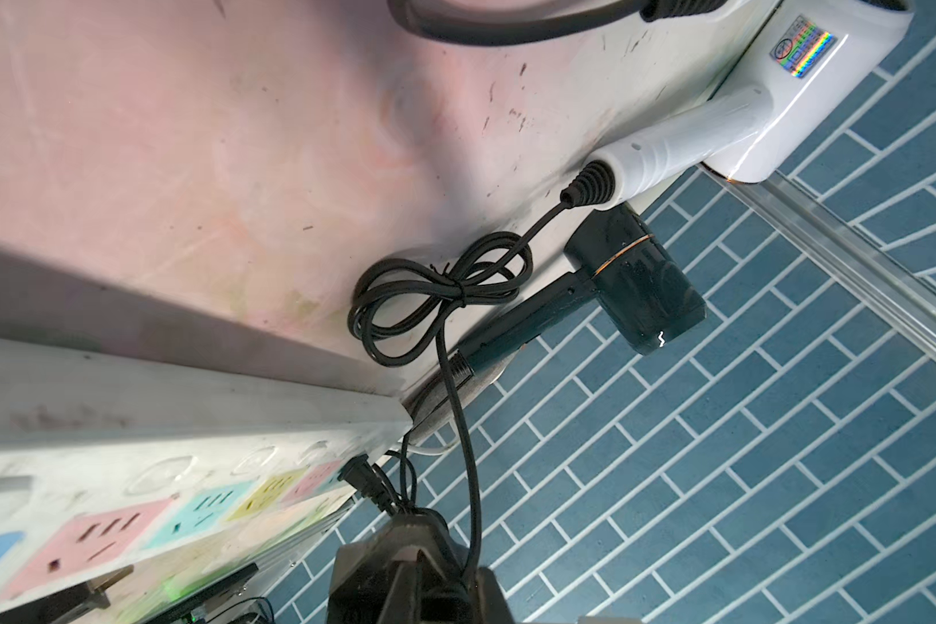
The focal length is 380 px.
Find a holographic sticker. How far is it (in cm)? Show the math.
Pixel: (806, 43)
Endpoints: (785, 33), (819, 60)
Apparent span = √((819 - 785)² + (60 - 33)²) = 43 px
Real span ≈ 2.6 cm
Distance from the camera = focal length · real span / apparent span = 380 · 2.6 / 43 = 23.0 cm
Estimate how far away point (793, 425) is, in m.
0.467
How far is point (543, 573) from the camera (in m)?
0.557
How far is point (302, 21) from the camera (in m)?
0.077
